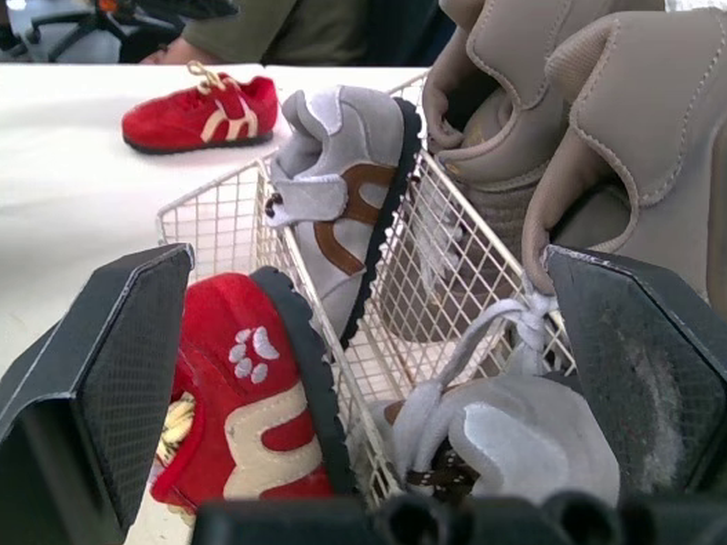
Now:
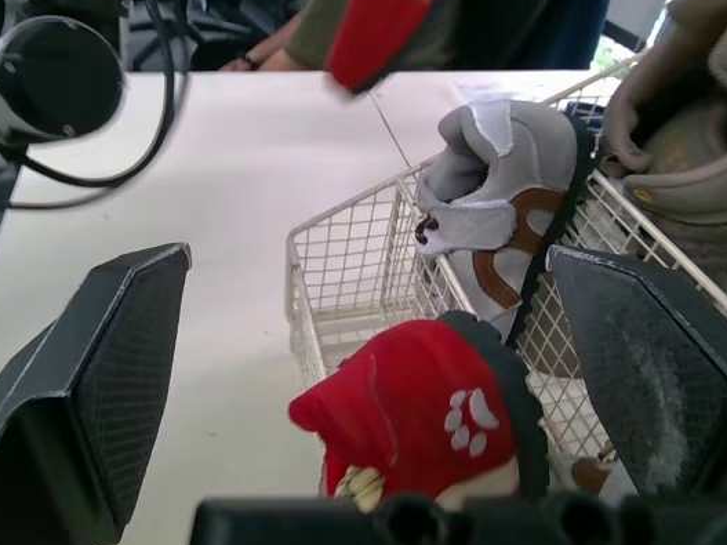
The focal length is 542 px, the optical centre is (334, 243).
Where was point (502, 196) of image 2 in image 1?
[334, 171]
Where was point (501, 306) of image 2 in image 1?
[345, 274]
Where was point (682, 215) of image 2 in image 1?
[481, 185]
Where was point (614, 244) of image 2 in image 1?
[437, 214]
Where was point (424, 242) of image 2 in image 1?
[271, 215]
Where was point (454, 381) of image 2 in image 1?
[242, 321]
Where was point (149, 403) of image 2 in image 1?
on the gripper
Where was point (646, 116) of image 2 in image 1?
[455, 99]
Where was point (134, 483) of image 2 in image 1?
on the gripper
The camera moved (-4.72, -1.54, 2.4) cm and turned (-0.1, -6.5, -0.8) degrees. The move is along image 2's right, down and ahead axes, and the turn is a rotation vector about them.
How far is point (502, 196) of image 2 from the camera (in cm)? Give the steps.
Match in image 1: (334, 171)
Lens distortion: small
Without the rotation = (334, 171) rotated by (0.1, 6.5, 0.8) degrees = (397, 170)
Parallax in x = 397 - 502 = -105 px
Pixels from centre = 397 - 334 = 63 px
Depth = (focal length * move right - pixels from centre * move ahead) / parallax = (542 * (-4.72) - 63 * 2.4) / (-105) = (-2558.24 - 151.2) / (-105) = -2709.44 / (-105) = 25.8 cm
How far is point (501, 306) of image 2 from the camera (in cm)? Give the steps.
Match in image 1: (345, 274)
Lens distortion: small
Without the rotation = (345, 274) rotated by (0.1, 6.5, 0.8) degrees = (406, 274)
Parallax in x = 406 - 501 = -95 px
Pixels from centre = 406 - 334 = 72 px
Depth = (focal length * move right - pixels from centre * move ahead) / parallax = (542 * (-4.72) - 72 * 2.4) / (-95) = (-2558.24 - 172.8) / (-95) = -2731.04 / (-95) = 28.7 cm
